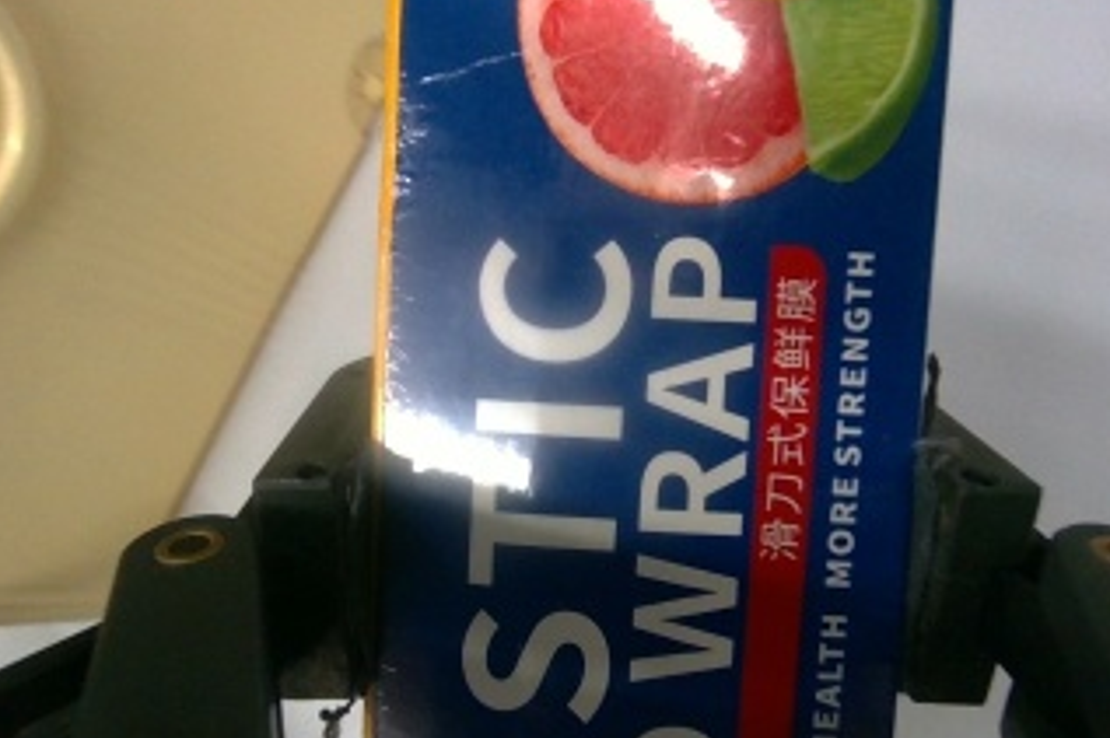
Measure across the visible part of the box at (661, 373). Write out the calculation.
Real span ≈ 5.3 cm
Endpoints: (378, 363), (920, 383)
Span in pixels = √((920 - 378)² + (383 - 363)²) = 542 px
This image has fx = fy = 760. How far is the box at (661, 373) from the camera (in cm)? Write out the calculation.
Depth = focal length × real span / span in pixels = 760 × 5.3 / 542 = 7.4 cm
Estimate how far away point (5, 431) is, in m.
0.279
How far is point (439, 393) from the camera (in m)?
0.077
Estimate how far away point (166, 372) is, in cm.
32.5
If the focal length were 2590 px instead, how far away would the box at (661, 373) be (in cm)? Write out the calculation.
Depth = focal length × real span / span in pixels = 2590 × 5.3 / 542 = 25.3 cm
